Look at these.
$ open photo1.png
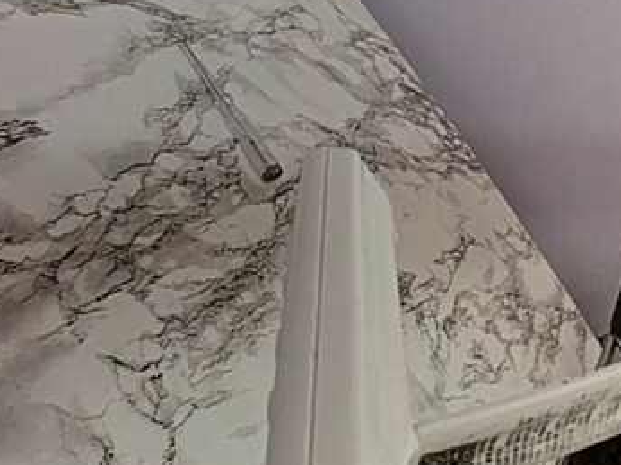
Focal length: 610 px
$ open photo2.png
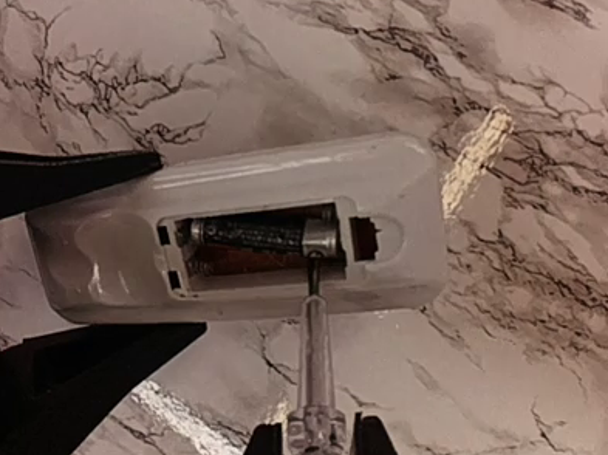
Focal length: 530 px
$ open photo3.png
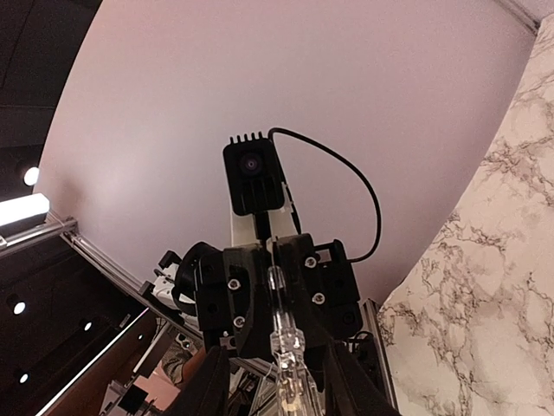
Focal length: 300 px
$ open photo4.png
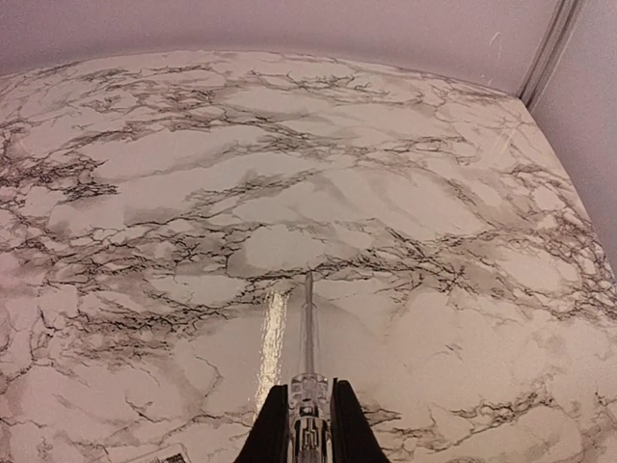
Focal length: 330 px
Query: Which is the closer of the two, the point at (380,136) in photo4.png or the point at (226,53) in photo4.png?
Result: the point at (380,136) in photo4.png
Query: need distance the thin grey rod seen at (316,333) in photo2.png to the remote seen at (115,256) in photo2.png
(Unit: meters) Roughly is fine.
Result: 0.07 m
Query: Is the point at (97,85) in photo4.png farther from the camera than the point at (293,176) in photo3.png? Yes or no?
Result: no
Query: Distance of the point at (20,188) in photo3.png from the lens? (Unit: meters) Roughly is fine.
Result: 2.05 m
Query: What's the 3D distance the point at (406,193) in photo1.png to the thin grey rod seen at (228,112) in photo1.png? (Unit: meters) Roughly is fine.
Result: 0.20 m
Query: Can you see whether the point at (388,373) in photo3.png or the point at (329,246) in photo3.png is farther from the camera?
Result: the point at (388,373) in photo3.png
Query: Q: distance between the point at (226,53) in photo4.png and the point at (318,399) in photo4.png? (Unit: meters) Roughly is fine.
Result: 0.52 m
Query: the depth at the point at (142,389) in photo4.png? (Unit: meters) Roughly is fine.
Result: 0.19 m
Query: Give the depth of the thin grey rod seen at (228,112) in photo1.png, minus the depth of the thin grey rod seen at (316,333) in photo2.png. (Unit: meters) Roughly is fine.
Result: 0.32 m
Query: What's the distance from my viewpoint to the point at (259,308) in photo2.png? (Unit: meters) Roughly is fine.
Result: 0.15 m
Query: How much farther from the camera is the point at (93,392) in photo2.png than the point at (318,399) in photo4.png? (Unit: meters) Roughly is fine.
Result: 0.05 m
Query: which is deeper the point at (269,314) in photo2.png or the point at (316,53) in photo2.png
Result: the point at (316,53) in photo2.png
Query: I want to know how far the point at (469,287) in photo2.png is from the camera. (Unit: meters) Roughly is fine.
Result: 0.23 m
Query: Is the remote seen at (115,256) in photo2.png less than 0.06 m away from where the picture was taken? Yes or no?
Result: no
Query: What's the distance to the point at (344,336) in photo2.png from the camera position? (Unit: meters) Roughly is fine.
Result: 0.23 m
